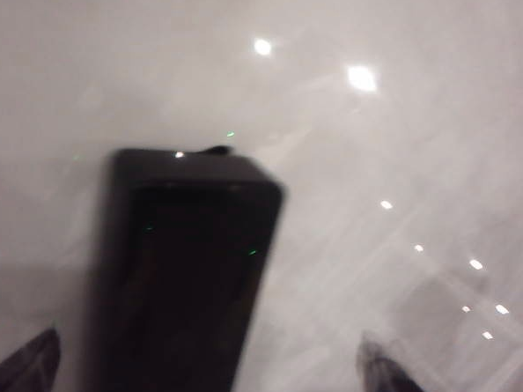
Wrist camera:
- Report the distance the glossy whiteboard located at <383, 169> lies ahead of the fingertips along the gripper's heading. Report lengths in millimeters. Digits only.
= 93
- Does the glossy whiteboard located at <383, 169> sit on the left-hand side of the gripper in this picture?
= no
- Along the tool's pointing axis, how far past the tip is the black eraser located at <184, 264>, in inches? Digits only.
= 1.1
